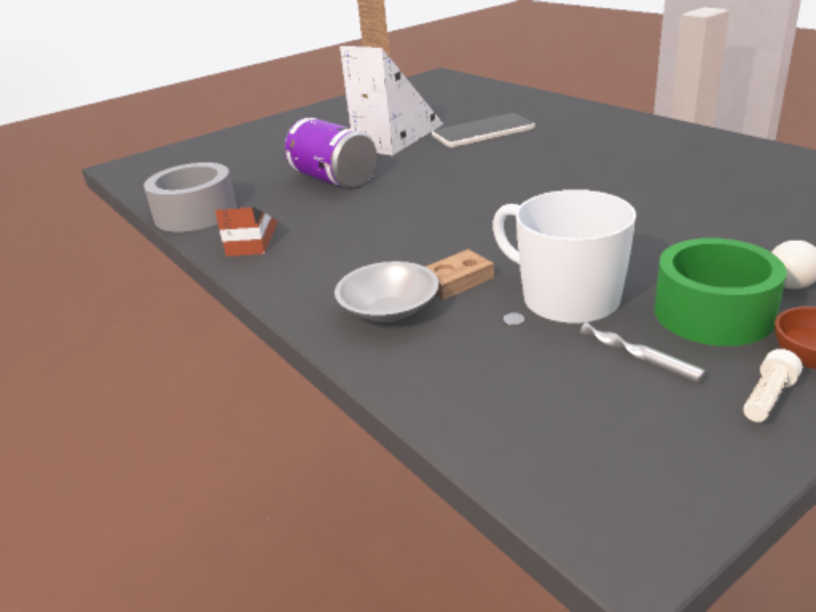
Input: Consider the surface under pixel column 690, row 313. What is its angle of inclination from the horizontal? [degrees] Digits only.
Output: 90
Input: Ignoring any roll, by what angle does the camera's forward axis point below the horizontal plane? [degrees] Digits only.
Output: 32
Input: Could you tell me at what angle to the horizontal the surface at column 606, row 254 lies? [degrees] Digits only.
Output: 87
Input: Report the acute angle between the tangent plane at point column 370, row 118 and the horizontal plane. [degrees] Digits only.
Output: 90
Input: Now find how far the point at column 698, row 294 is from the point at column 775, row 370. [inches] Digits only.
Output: 3
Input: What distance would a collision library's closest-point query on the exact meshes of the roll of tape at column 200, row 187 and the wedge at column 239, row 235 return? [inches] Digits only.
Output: 1
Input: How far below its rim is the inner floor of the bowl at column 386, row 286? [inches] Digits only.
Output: 1
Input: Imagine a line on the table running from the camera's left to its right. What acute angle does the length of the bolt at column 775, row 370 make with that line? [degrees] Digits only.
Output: 51
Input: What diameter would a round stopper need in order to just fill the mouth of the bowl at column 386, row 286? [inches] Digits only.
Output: 3
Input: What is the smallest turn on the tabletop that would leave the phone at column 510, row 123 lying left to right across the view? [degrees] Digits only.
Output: 22
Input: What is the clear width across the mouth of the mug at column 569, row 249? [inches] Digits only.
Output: 4
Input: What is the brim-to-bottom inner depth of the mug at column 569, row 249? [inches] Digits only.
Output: 3
